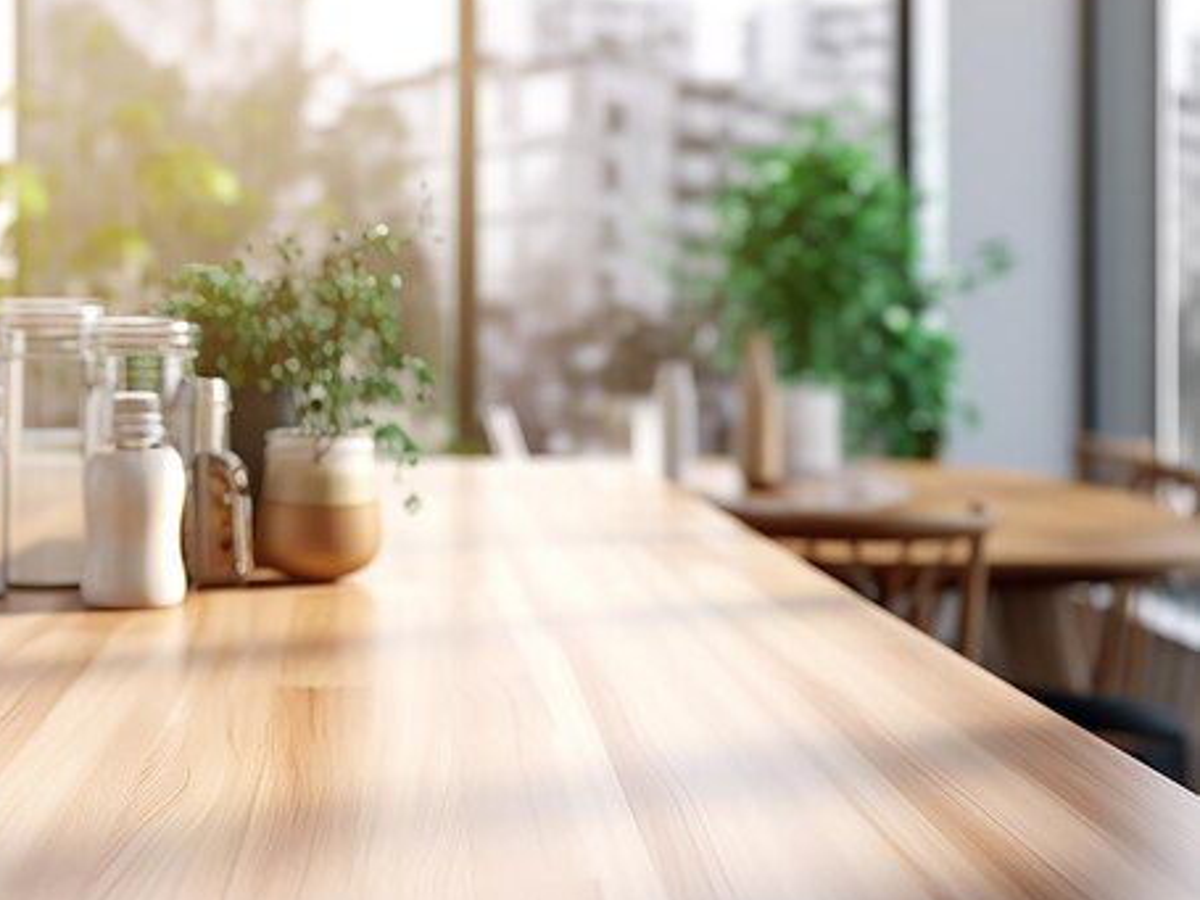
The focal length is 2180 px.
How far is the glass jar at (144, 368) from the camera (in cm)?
170.7
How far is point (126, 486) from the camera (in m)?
1.63
